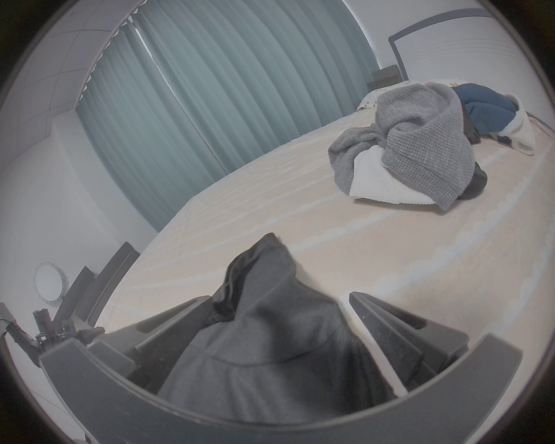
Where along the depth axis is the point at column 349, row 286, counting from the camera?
Approximately 11.3cm.
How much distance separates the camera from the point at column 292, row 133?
Approximately 117.6cm.
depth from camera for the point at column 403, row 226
Approximately 12.4cm.
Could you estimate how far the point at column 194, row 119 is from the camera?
Approximately 108.6cm.
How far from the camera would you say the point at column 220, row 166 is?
Approximately 136.5cm.
